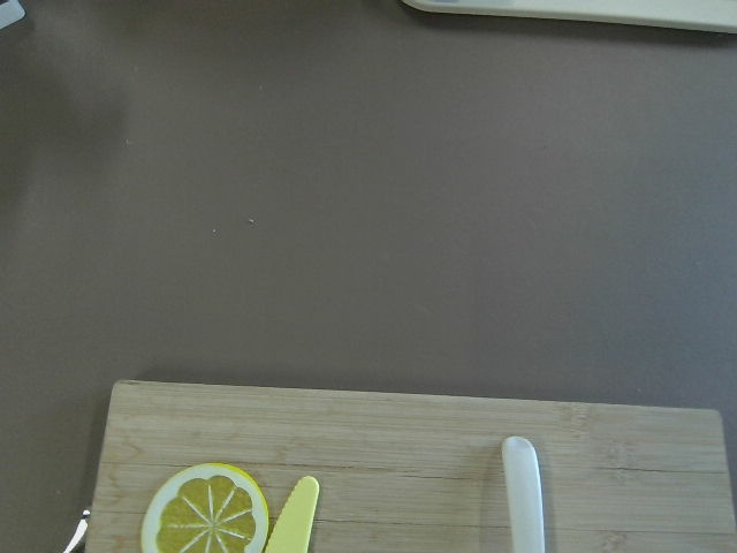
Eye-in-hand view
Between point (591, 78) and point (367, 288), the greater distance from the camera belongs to point (591, 78).
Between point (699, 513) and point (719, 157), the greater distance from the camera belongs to point (719, 157).
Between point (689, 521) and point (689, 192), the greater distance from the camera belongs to point (689, 192).
